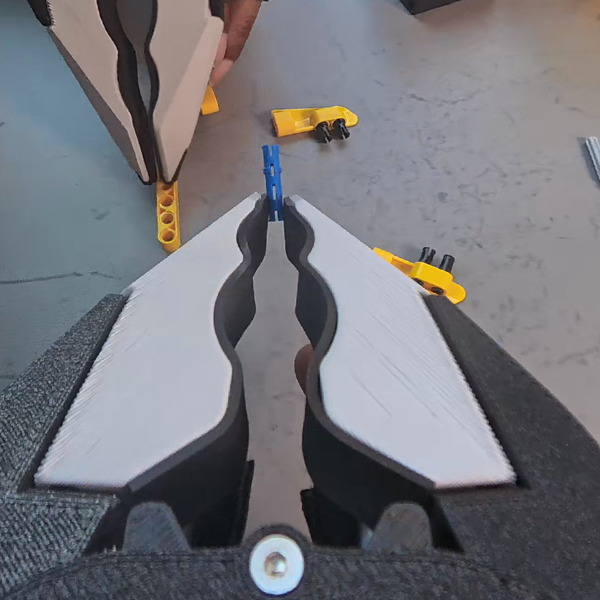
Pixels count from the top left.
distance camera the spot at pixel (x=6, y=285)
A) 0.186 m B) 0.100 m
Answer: A)
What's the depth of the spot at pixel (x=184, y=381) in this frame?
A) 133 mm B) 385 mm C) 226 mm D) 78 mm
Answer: D)
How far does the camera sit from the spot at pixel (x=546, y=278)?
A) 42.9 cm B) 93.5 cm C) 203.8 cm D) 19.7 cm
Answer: D)
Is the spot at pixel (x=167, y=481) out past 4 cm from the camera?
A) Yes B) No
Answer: A)
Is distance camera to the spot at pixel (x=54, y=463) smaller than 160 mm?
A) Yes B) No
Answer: A)
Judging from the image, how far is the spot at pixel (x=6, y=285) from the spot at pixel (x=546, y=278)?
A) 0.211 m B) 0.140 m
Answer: A)
